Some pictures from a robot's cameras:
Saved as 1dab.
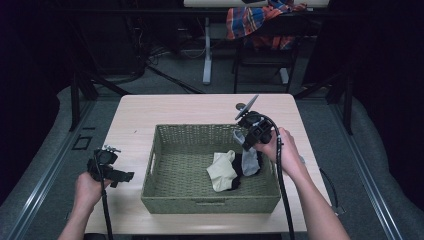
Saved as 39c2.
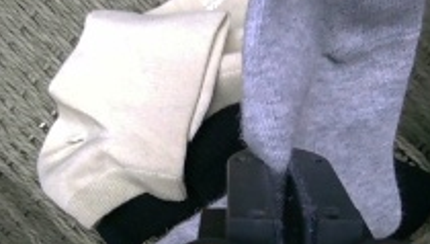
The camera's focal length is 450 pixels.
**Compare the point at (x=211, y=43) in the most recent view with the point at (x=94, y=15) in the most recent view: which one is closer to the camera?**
From the camera's viewpoint, the closer of the point at (x=211, y=43) in the most recent view and the point at (x=94, y=15) in the most recent view is the point at (x=211, y=43) in the most recent view.

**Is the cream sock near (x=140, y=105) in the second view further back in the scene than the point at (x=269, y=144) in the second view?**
Yes

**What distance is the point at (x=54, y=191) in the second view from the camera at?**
The estimated depth of the point at (x=54, y=191) in the second view from the camera is 22.0 cm.

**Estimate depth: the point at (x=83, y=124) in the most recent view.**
The camera sees the point at (x=83, y=124) in the most recent view at a depth of 23.2 cm.

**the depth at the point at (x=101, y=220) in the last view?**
Looking through the camera, the point at (x=101, y=220) in the last view is about 21.9 cm away.

